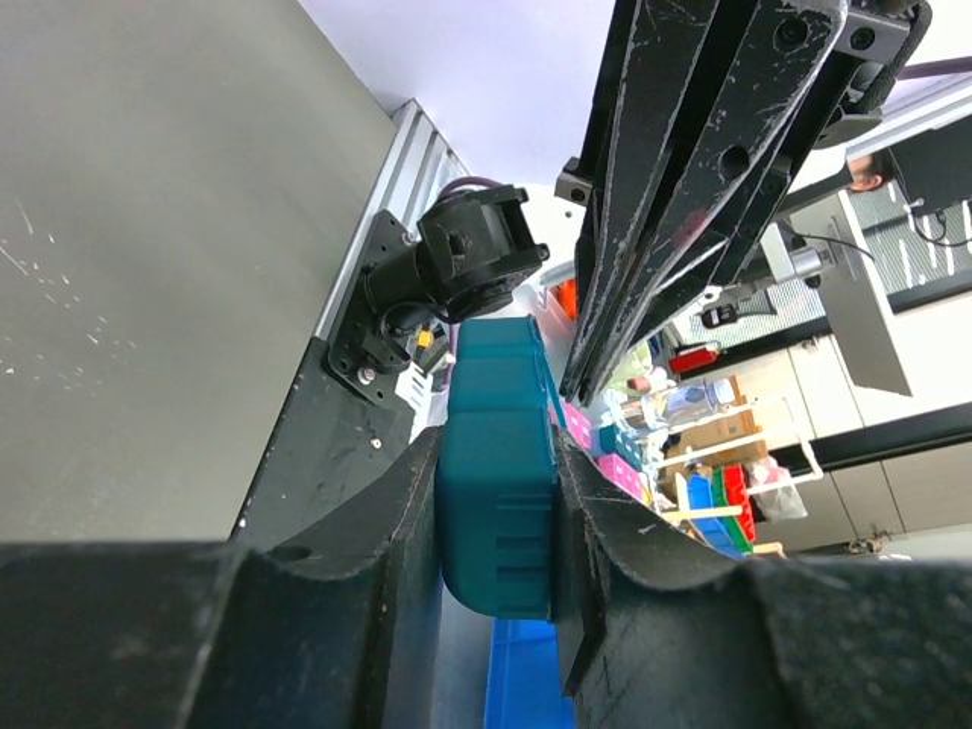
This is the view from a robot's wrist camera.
Operator: Quick check: the teal pill box wider than 40mm?
Robot: No.
Operator: Depth to the teal pill box, please.
Robot: It's roughly 111mm from the lens.
